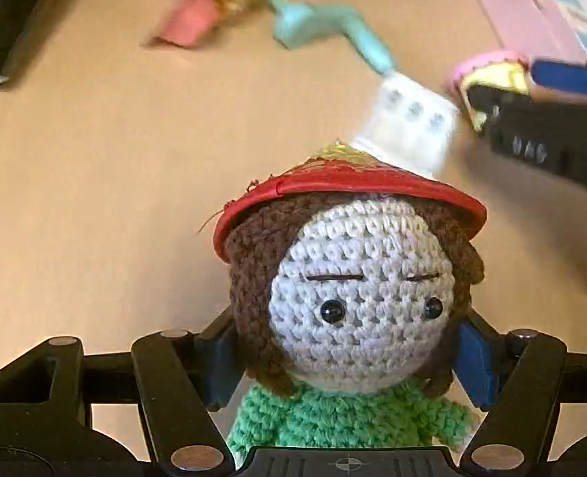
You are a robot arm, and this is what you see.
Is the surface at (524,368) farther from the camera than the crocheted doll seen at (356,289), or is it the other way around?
the crocheted doll seen at (356,289)
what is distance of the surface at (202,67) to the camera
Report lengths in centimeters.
27.3 cm
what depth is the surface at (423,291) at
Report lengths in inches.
4.3 in
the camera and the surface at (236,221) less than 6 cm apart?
no
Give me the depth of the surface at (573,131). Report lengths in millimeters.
183 mm
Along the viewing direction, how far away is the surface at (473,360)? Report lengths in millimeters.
105 mm
